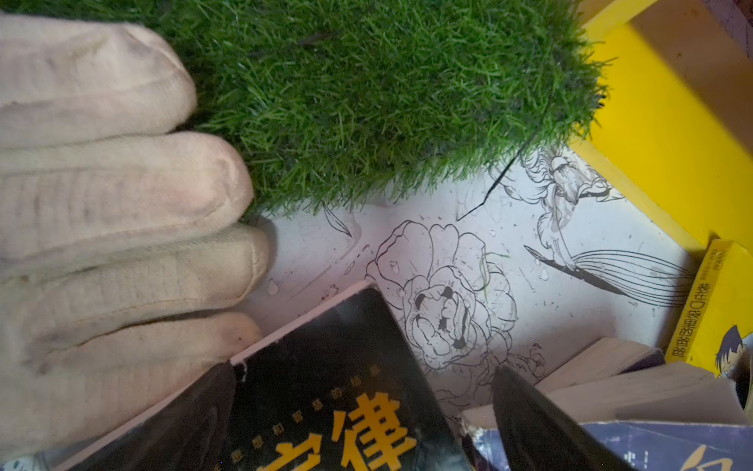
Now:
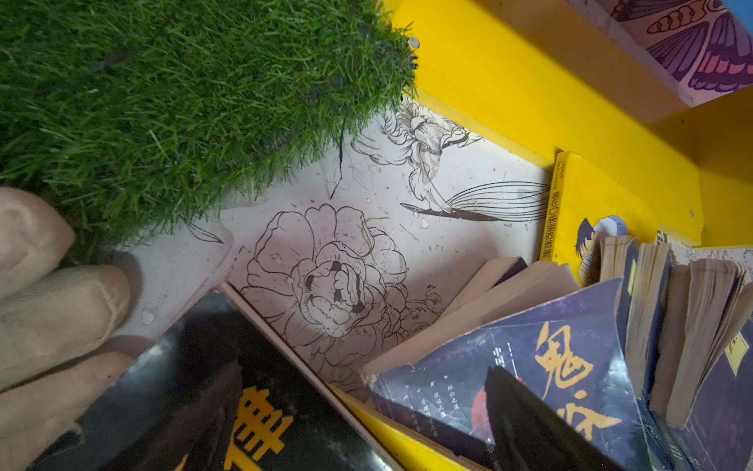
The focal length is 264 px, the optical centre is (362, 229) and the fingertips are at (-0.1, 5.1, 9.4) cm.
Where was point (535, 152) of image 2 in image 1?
[687, 230]
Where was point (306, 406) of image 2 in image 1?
[432, 436]
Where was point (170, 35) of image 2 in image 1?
[362, 23]
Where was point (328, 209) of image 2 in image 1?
[452, 230]
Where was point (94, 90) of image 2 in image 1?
[292, 62]
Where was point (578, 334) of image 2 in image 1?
out of view
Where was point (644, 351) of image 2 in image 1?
out of view
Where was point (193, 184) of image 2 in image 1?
[359, 174]
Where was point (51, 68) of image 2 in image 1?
[264, 34]
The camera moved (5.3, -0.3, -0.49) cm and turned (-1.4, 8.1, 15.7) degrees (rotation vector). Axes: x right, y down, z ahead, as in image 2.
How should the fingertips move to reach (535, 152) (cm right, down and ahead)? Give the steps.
In image 1: (687, 230)
Lens distortion: small
With the camera's turn undone = (687, 230) rotated by (1.4, -8.1, -15.7) degrees = (597, 153)
Parallax in x = 597 - 535 = 62 px
Pixels from centre = 597 - 362 = 235 px
Depth = (focal length * move right - pixels from centre * move ahead) / parallax = (264 * 5.3 - 235 * (-0.49)) / 62 = (1399.2 - (-115.15)) / 62 = 1514.35 / 62 = 24.4 cm
Right of the camera: about 16.1 cm
Down from the camera: about -6.7 cm
From the fingertips = (right, down, depth) - fingertips = (16.1, -6.7, 24.4) - (-0.1, 5.1, 9.4) = (16.2, -11.8, 15.0) cm
Is that point where the fingertips would close? no
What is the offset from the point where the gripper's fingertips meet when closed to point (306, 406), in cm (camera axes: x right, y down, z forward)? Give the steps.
In image 1: (432, 436)
Lens distortion: small
With the camera's turn undone = (432, 436) rotated by (1.4, -8.1, -15.7) degrees = (442, 398)
Parallax in x = 442 - 306 = 136 px
Pixels from centre = 442 - 362 = 80 px
Depth = (focal length * move right - pixels from centre * move ahead) / parallax = (264 * 5.3 - 80 * (-0.49)) / 136 = (1399.2 - (-39.2)) / 136 = 1438.4 / 136 = 10.6 cm
Right of the camera: about -2.2 cm
Down from the camera: about 6.7 cm
From the fingertips = (right, down, depth) - fingertips = (-2.2, 6.7, 10.6) - (-0.1, 5.1, 9.4) = (-2.1, 1.6, 1.2) cm
Is that point where the fingertips would close? no
